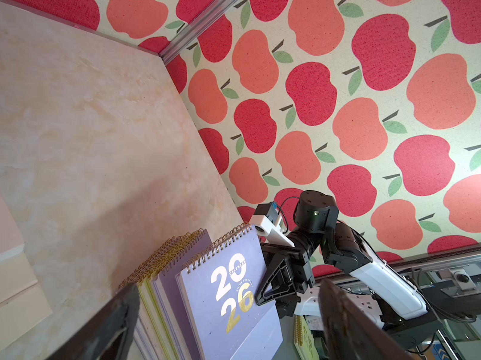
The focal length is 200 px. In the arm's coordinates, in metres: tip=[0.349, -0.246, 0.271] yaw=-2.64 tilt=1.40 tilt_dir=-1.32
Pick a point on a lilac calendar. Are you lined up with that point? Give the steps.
Lilac calendar: pixel (236, 328)
Where the gripper would land if lowered vertically: (11, 344)
Error right in the picture ≈ 0.204 m
Error up in the picture ≈ 0.029 m
Picture right, in the arm's axes = (cos(yaw), sin(yaw)) = (cos(-2.64), sin(-2.64)) = (-0.877, -0.481)
Picture up, in the arm's axes = (-sin(yaw), cos(yaw)) = (0.481, -0.877)
Move = error right * picture right + error up * picture up = 0.204 * (-0.877, -0.481) + 0.029 * (0.481, -0.877) = (-0.165, -0.124) m
New position = tip + move = (0.349, -0.246) + (-0.165, -0.124) = (0.184, -0.370) m
Length of the move = sqrt((-0.165)^2 + (-0.124)^2) = 0.206 m
Lined up (within 0.02 m)? 0.206 >= 0.02, so no
